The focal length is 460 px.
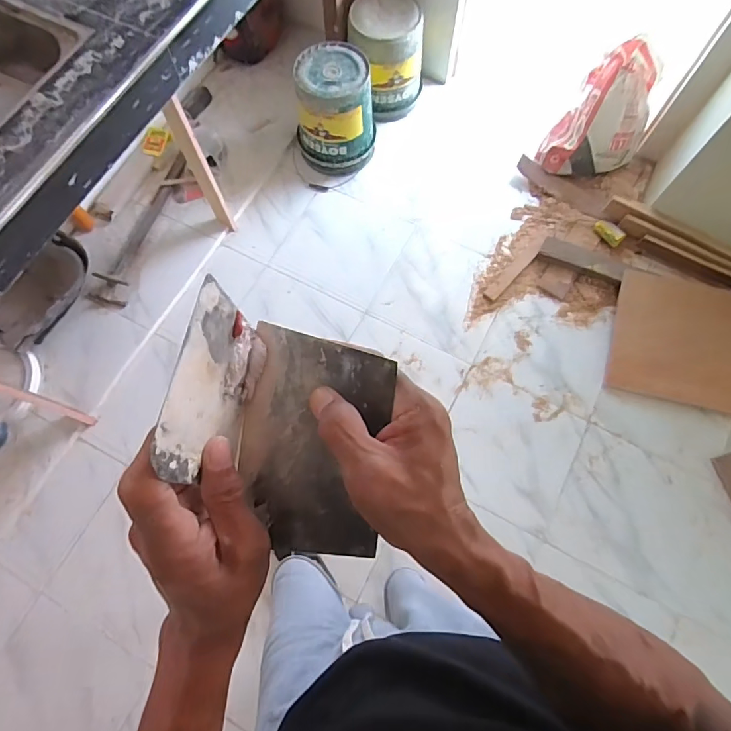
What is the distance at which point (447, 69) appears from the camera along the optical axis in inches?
66.06

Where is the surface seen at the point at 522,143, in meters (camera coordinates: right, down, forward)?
(0.552, -0.784, 1.633)

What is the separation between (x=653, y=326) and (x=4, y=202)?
1.767 metres

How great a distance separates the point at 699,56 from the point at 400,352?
1.143m

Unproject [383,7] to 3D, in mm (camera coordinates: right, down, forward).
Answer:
(59, -1154, 1493)

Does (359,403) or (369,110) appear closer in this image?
(359,403)

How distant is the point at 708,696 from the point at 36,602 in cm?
153.9

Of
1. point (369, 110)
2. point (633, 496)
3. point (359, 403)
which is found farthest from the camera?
point (369, 110)

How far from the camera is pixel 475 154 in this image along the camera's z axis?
1654mm

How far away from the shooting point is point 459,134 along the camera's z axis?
65.81 inches

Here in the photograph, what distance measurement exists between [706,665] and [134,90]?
1878 mm

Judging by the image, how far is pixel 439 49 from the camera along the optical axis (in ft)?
5.363

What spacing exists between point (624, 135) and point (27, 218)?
1589 mm

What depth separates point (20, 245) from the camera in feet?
2.826

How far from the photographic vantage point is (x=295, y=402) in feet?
0.920

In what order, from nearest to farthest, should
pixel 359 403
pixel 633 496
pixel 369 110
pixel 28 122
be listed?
1. pixel 359 403
2. pixel 28 122
3. pixel 633 496
4. pixel 369 110

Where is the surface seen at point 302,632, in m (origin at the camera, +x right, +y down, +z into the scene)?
(-0.086, 0.361, 0.627)

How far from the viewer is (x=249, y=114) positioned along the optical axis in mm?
1719

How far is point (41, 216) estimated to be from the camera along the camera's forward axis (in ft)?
2.869

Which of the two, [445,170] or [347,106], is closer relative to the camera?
[347,106]

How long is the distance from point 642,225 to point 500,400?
0.700 m

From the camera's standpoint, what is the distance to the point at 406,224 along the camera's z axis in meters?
1.585
